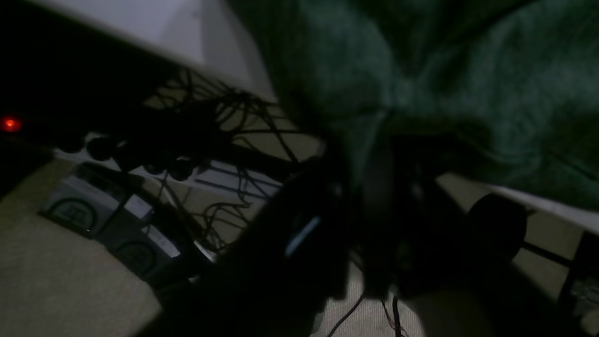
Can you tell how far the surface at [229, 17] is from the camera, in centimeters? 8.9 centimeters
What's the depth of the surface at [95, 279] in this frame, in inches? 32.2 inches
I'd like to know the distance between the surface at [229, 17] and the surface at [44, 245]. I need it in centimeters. 84.2 centimeters
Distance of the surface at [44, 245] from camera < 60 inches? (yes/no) Yes
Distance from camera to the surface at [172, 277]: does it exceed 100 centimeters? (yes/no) No
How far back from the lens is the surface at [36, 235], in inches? 30.9 inches
